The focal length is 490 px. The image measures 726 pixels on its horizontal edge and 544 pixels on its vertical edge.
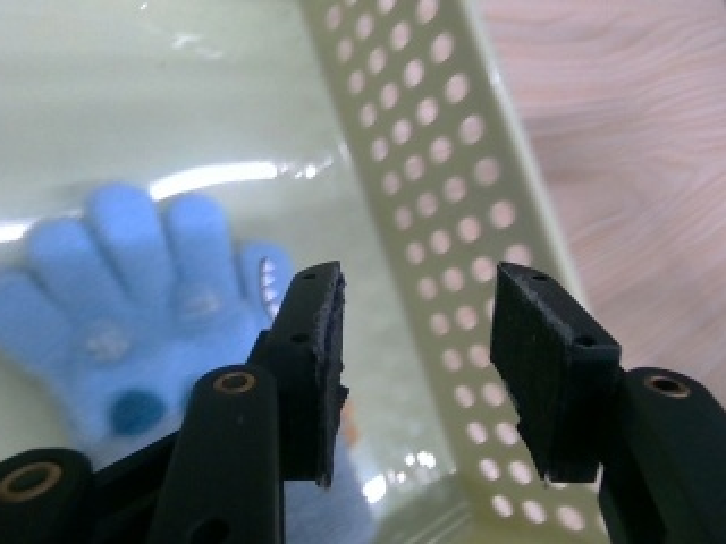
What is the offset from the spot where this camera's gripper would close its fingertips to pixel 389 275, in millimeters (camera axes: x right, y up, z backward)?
(-1, 6, -103)

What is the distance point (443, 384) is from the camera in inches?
8.00

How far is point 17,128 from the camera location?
162mm

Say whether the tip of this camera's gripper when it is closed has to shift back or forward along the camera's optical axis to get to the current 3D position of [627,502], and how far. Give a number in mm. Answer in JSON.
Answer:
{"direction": "back", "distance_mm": 48}

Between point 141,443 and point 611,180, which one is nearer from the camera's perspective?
point 141,443

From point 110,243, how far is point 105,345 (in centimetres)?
3.2

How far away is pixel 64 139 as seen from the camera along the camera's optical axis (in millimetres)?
168

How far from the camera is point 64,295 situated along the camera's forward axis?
14.4 centimetres

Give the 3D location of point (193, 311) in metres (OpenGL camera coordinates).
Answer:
(-0.052, -0.012, -0.155)

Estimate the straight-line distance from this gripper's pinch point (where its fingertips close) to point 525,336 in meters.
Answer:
0.030

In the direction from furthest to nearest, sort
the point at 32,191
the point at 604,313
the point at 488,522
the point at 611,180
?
the point at 611,180 > the point at 604,313 > the point at 488,522 > the point at 32,191

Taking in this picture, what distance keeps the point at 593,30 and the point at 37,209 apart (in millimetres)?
369

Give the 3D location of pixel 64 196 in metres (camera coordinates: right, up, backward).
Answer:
(-0.098, 0.025, -0.164)

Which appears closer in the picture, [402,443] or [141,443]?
[141,443]

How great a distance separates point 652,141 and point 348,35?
270 mm

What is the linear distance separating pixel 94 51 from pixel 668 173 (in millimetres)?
371

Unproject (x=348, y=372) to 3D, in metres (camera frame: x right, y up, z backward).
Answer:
(-0.006, -0.041, -0.200)

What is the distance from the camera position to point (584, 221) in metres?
0.297

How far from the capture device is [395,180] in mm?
200

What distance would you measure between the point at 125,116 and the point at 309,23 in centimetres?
9.4

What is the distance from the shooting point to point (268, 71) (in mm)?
212

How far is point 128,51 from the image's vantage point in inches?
7.28

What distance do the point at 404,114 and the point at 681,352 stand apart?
258 mm

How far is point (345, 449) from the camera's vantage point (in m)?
0.184

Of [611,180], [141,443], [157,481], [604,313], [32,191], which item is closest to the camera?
[157,481]

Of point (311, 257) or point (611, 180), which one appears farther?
point (611, 180)

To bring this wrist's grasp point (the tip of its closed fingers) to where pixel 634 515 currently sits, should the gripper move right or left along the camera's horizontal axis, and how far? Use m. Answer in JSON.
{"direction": "right", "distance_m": 0.023}
